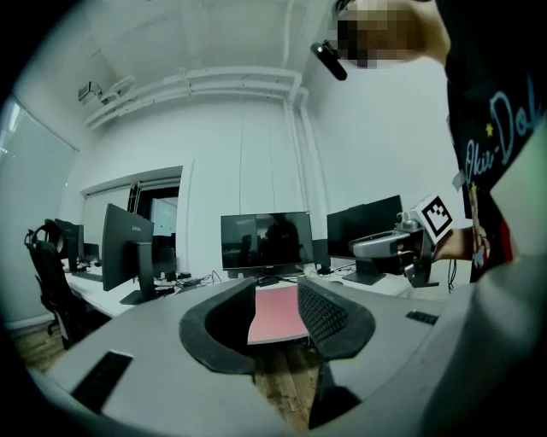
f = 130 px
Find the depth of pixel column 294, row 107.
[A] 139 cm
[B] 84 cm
A
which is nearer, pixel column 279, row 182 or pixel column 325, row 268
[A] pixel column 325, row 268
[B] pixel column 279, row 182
A
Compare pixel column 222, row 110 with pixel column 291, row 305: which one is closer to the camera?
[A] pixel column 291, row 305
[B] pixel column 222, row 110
A
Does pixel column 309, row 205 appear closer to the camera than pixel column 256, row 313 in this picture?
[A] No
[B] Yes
A
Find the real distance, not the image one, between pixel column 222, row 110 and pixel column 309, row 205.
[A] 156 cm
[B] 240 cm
A
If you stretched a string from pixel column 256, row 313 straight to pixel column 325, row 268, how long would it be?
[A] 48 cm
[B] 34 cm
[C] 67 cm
C
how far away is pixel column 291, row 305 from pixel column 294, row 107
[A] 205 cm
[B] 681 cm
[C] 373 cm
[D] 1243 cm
A
